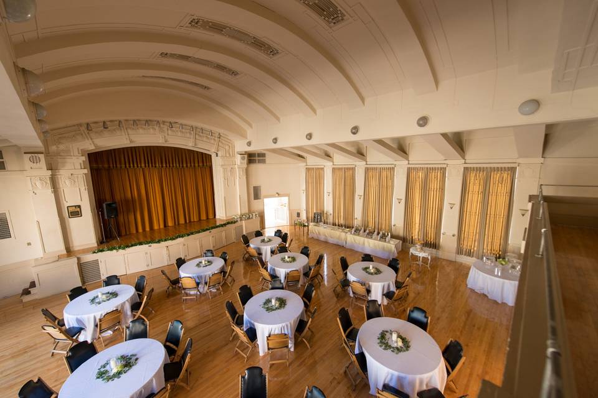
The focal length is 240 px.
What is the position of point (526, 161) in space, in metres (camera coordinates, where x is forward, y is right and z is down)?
(7.97, 7.64, -1.26)

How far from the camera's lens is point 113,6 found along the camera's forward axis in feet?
14.5

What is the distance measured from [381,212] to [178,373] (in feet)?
34.2

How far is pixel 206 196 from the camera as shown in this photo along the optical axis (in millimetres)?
13961

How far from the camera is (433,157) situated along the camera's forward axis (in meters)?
10.1

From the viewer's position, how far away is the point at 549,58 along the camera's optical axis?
4379 millimetres

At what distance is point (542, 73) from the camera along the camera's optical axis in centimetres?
456

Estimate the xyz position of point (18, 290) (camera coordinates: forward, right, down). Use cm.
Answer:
(800, -943, 309)

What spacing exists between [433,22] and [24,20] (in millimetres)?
6053

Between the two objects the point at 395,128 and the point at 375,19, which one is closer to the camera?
the point at 375,19

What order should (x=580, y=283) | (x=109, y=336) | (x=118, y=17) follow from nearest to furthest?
(x=580, y=283) → (x=118, y=17) → (x=109, y=336)

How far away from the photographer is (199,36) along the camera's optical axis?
5891 millimetres

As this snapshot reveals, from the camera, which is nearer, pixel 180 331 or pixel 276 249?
pixel 180 331

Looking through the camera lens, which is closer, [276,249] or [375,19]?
[375,19]

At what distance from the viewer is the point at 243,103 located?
404 inches

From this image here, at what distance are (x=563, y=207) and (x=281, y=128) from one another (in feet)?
32.9

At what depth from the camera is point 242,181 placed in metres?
13.7

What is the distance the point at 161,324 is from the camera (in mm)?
6430

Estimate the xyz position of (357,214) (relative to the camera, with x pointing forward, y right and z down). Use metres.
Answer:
(13.06, 3.24, 0.87)

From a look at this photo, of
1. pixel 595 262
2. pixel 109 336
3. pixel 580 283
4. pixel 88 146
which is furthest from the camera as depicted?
pixel 88 146

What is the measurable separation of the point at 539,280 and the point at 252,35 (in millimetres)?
6794

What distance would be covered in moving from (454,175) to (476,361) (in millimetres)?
6880

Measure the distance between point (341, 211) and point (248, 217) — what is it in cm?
548
